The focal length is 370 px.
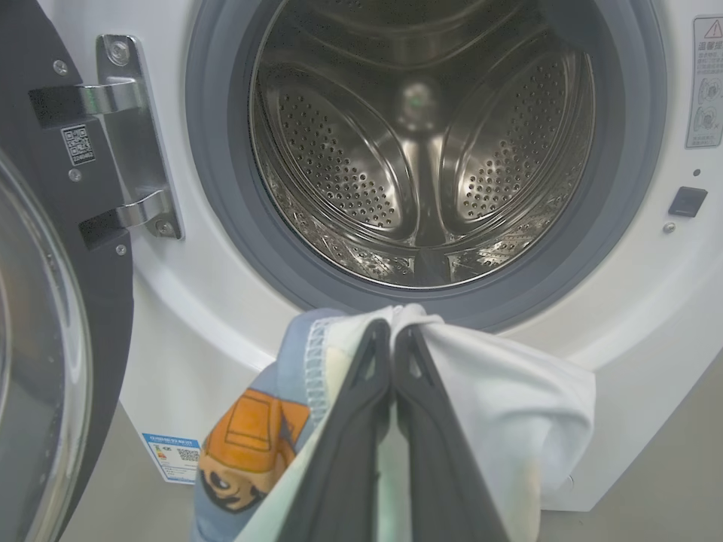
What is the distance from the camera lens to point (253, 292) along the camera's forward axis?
0.333m

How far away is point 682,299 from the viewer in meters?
0.272

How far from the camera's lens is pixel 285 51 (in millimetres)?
486

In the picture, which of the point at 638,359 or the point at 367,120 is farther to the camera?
the point at 367,120

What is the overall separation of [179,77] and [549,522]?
63.5 cm

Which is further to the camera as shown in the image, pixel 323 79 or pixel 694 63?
pixel 323 79

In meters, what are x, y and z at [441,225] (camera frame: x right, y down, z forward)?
(0.136, -0.077, 0.619)

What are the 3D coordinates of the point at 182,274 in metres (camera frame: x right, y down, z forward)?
(-0.149, 0.003, 0.327)

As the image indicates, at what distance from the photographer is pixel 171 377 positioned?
0.374 m

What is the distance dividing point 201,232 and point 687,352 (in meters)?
0.431

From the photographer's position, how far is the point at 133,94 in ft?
0.794

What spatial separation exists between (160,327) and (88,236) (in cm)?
12.4

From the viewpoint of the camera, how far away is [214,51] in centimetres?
23.0

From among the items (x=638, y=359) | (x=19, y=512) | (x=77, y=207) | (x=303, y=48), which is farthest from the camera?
(x=303, y=48)

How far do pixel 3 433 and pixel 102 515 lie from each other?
1.335 feet

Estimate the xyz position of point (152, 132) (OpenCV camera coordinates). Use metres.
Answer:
(-0.140, -0.094, 0.259)

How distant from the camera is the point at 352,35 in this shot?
459 millimetres

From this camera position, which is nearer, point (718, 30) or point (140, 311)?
point (718, 30)

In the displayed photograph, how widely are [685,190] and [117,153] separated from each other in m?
0.392

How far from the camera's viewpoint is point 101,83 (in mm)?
239

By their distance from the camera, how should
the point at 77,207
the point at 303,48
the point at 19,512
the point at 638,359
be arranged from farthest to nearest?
the point at 303,48 → the point at 638,359 → the point at 77,207 → the point at 19,512

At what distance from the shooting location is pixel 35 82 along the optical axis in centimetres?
18.7

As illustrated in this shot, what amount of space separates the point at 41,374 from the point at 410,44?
0.487 meters
